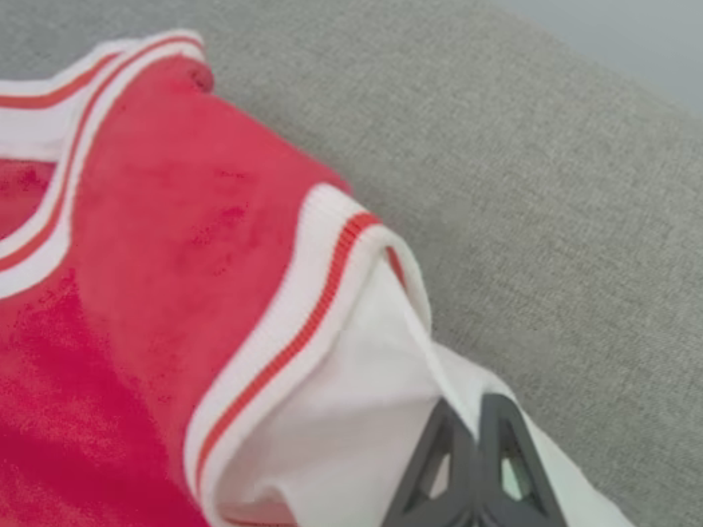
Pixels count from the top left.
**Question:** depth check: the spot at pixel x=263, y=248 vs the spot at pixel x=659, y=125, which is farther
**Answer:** spot at pixel x=659, y=125

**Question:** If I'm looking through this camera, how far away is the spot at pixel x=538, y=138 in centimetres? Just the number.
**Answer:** 23.9

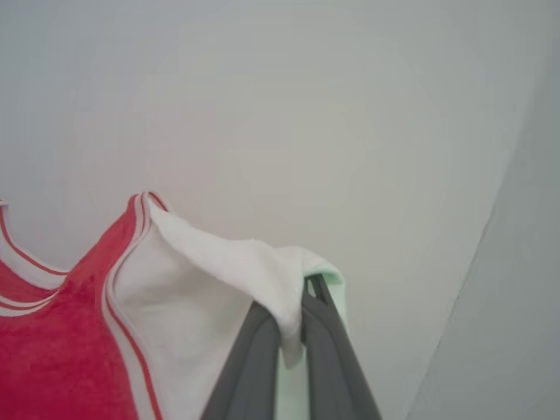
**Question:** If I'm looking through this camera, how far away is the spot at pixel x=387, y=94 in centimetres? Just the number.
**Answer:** 26.0

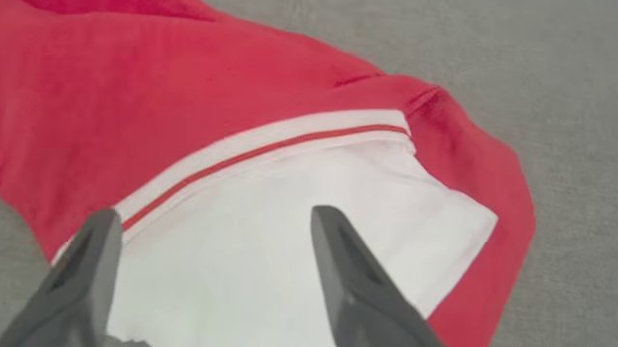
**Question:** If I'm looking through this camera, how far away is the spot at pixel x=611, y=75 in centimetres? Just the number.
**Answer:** 32.9

